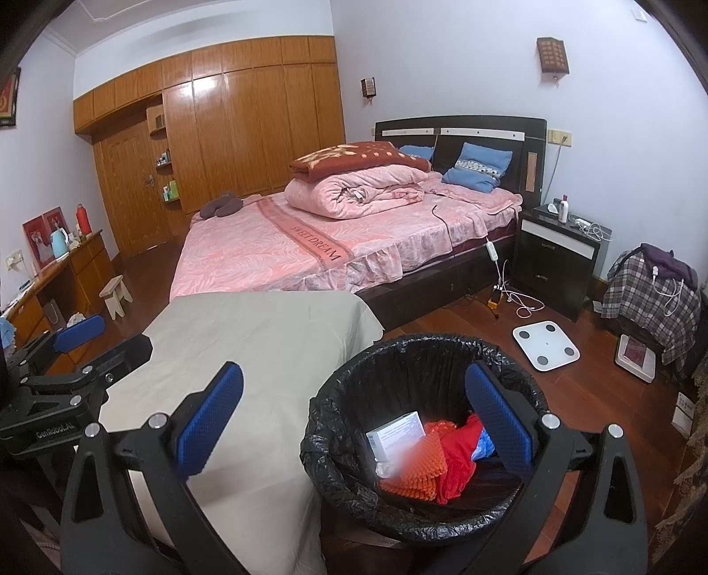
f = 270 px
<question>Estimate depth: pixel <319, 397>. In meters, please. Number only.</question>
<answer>0.363</answer>
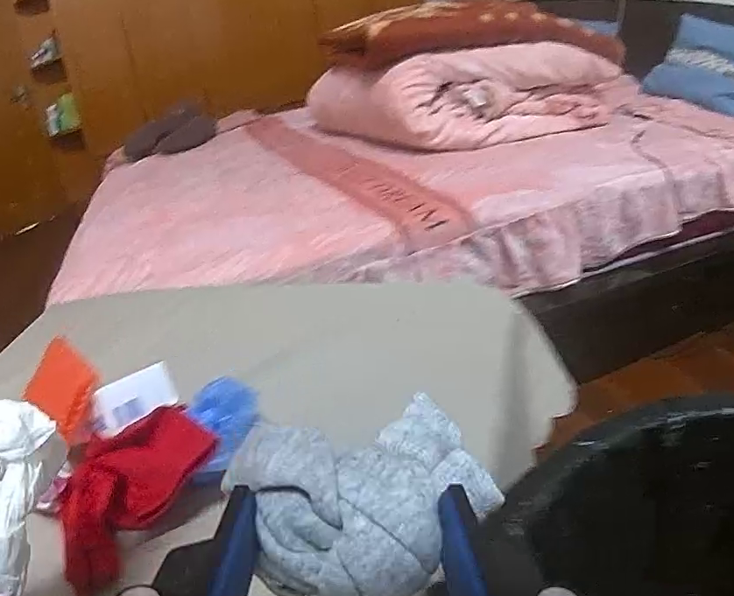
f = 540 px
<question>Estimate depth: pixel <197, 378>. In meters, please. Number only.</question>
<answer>0.432</answer>
